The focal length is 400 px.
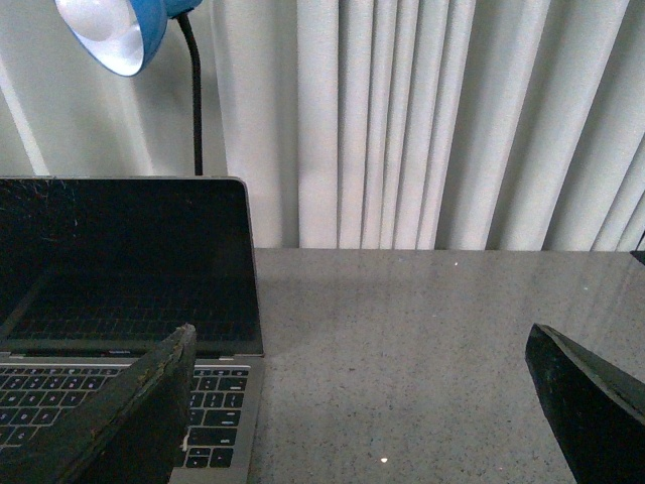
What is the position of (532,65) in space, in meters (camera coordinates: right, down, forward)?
(0.254, -0.220, 0.481)

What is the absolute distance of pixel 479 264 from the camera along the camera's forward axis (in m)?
0.60

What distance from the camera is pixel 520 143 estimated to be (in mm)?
571

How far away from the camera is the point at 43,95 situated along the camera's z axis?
0.52 meters

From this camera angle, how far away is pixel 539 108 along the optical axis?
1.762 ft

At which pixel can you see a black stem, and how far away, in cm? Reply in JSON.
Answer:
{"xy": [197, 102], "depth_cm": 45.6}

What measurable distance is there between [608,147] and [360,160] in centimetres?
33.7

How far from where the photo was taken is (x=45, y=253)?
34.2cm

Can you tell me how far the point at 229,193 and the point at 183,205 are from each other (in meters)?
0.04

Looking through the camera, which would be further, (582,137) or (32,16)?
(582,137)

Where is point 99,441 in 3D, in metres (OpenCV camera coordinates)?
(-0.035, 0.030, 0.062)

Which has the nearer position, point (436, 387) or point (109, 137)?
point (436, 387)

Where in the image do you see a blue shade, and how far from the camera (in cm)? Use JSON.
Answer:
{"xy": [125, 30], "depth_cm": 35.3}

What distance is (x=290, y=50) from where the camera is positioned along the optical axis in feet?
1.68

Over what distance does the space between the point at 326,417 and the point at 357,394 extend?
0.133ft

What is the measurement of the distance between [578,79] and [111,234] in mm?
550

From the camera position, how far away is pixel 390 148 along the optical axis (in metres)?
0.54

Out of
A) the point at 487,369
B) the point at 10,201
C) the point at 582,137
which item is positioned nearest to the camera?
the point at 10,201

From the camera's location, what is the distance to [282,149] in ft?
1.87
